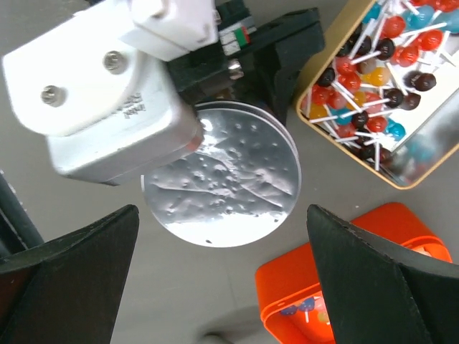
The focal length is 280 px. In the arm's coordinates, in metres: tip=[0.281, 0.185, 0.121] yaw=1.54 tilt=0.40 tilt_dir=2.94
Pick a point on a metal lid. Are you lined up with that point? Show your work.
Metal lid: pixel (224, 196)
Going straight down, the gripper lands at: (221, 202)
Error right in the image ≈ 0.002 m
Error up in the image ≈ 0.004 m
Image right, in the arm's axes = (cos(yaw), sin(yaw)) = (cos(1.54), sin(1.54)) = (0.031, 1.000)
Image up, in the arm's axes = (-sin(yaw), cos(yaw)) = (-1.000, 0.031)
Move = error right · image right + error up · image up = 0.002 · (0.031, 1.000) + 0.004 · (-1.000, 0.031) = (-0.004, 0.002) m
Goal = tip + move = (0.281, 0.185) + (-0.004, 0.002) = (0.277, 0.187) m
Distance to move = √((-0.004)² + 0.002²) = 0.004 m
Lined up (within 0.02 m)? 0.004 < 0.02, so yes
